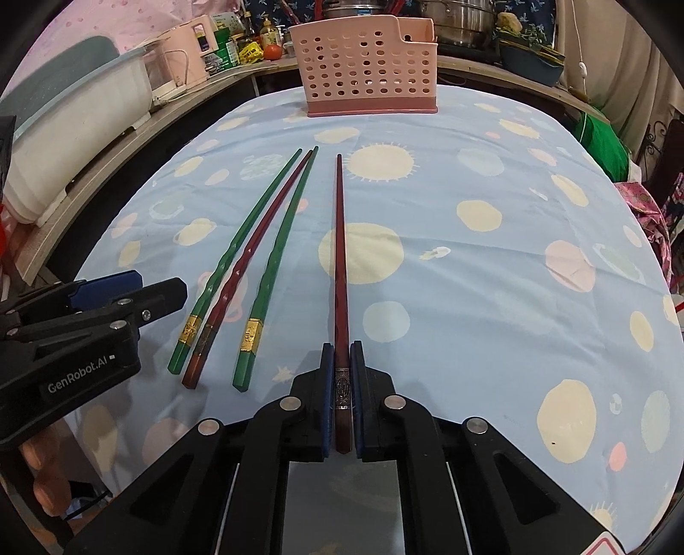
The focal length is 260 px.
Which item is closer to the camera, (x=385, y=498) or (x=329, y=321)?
(x=385, y=498)

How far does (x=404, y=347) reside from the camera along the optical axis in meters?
0.127

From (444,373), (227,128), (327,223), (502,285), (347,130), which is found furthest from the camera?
(227,128)

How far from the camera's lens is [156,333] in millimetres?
149

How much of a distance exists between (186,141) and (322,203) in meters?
0.644

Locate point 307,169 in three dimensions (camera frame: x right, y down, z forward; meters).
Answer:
(-0.034, -0.109, 0.226)

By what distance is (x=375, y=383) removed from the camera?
0.085m

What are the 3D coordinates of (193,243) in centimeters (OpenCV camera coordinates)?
(-12.7, -3.7, 19.5)

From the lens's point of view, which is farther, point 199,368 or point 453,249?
point 453,249

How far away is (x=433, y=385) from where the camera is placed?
115 millimetres

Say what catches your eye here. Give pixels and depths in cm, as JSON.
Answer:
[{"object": "dark red chopstick", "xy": [340, 255], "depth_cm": 16.2}, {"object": "pink holed utensil basket", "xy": [369, 68], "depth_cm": 24.9}]

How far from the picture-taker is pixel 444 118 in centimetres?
27.4

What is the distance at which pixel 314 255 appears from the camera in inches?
6.62

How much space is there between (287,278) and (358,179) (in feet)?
0.357

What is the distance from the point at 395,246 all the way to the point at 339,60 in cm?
27.7

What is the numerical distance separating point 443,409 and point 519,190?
0.628 feet

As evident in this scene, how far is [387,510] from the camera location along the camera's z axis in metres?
0.084

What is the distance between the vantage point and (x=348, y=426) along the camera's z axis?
0.105m
